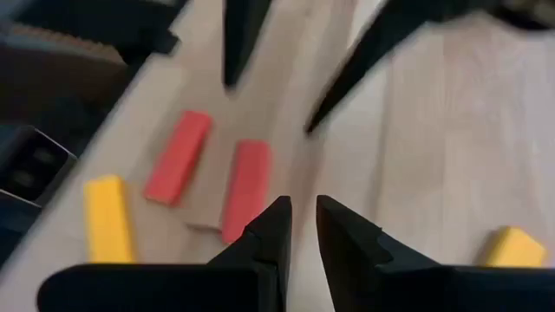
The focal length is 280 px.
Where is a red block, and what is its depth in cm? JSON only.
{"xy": [170, 174], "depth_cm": 19.9}
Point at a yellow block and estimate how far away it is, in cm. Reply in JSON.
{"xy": [110, 247], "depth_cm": 17.4}
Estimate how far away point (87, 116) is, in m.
0.23
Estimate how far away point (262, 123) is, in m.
0.23
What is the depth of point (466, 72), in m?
0.26
